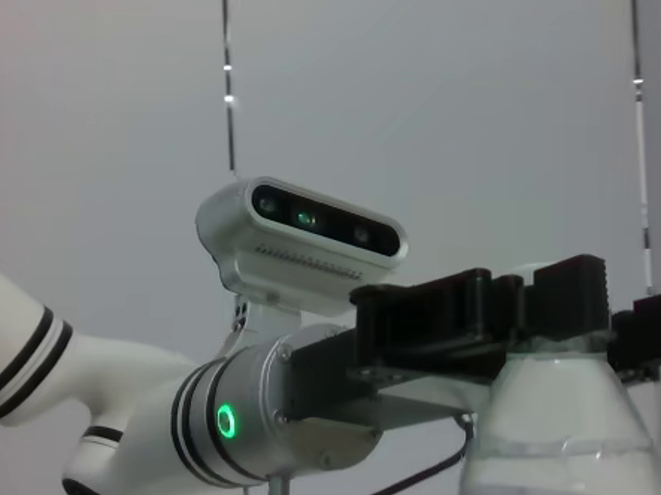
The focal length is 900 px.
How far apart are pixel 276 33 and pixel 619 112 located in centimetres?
34.7

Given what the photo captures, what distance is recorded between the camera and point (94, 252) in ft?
2.586

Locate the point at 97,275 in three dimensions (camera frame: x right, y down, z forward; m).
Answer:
(-0.199, 0.023, 0.789)

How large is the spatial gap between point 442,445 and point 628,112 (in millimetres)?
374

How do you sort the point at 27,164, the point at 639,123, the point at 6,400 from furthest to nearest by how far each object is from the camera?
the point at 639,123 → the point at 27,164 → the point at 6,400

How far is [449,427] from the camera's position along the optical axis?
2.764 feet

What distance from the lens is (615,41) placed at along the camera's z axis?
2.903 ft

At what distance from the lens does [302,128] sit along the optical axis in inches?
32.41

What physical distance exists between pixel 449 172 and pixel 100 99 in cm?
32.1

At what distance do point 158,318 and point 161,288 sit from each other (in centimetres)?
2.6

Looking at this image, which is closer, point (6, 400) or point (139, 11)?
point (6, 400)

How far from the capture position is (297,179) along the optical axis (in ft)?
2.692

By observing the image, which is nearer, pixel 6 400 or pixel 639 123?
pixel 6 400

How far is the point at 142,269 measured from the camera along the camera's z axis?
2.609 feet

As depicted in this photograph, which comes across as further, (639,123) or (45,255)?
(639,123)

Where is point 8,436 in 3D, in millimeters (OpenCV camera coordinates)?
(-266, 156, 775)

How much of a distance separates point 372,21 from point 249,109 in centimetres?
14.3

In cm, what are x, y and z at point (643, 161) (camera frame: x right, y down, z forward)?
(31.2, -8.5, 88.6)

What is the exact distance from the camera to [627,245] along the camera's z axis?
88.0 cm

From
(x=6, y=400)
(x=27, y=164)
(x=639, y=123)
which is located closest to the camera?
(x=6, y=400)

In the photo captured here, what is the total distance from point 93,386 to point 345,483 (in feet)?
1.405

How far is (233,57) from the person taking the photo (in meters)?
0.814

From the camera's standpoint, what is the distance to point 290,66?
0.823 metres
